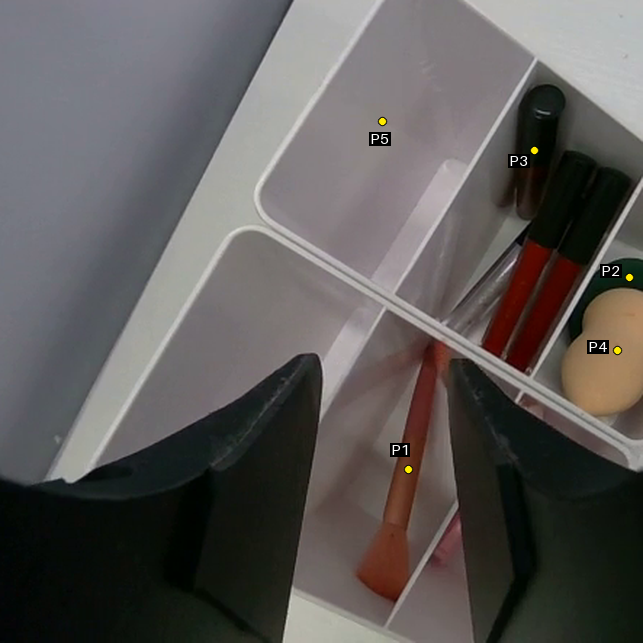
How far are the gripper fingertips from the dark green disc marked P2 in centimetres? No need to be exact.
14
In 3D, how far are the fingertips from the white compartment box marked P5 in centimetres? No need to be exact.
11
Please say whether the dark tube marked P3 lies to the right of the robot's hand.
yes
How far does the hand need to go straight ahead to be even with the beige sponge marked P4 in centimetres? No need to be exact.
4
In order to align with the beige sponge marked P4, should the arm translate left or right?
right
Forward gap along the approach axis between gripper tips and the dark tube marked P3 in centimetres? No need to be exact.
10
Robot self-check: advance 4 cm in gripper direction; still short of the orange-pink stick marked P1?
no
